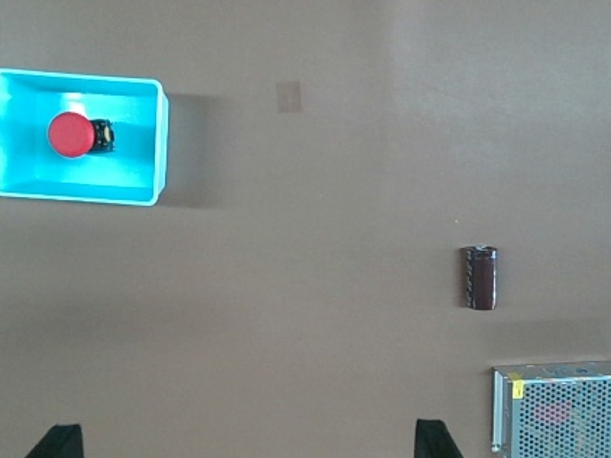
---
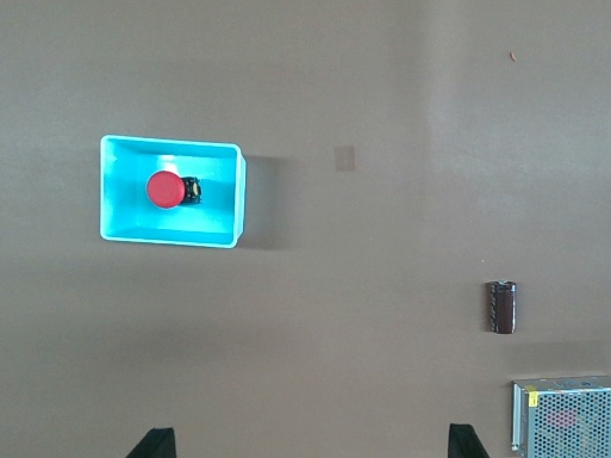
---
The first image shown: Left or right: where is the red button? left
